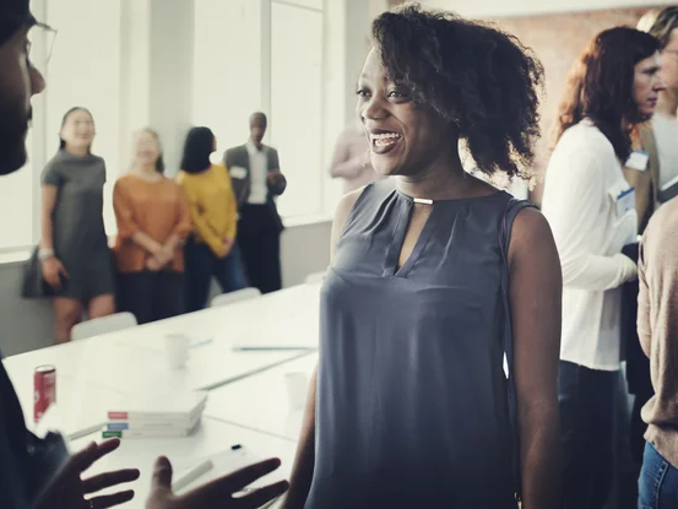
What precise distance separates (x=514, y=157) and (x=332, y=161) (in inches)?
106

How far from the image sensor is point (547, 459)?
123 cm

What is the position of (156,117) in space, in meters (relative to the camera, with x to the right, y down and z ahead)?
(-1.03, -0.78, 4.00)

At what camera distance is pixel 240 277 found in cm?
397

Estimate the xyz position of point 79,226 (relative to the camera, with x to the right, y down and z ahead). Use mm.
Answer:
(-1325, -144, 3603)

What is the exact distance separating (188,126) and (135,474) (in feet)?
10.7

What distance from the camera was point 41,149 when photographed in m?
3.74

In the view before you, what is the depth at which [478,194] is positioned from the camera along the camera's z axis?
1332 mm

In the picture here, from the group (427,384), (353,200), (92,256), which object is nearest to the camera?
(427,384)

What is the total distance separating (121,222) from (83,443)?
2.10 metres

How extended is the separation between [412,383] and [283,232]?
2562mm

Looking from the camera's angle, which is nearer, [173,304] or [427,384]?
[427,384]

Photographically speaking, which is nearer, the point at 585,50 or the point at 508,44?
the point at 508,44

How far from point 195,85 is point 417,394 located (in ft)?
10.3

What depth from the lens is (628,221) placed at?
6.71ft

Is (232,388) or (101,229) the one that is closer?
(232,388)

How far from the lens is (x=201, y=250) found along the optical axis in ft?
13.2

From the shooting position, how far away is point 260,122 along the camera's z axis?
3878 mm

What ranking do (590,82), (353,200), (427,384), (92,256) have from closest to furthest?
(427,384), (353,200), (590,82), (92,256)

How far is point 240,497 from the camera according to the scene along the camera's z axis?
85 centimetres

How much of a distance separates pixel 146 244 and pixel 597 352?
258cm

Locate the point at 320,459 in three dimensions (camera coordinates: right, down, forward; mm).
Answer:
(-34, 380, 1310)

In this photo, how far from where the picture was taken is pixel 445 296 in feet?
3.95
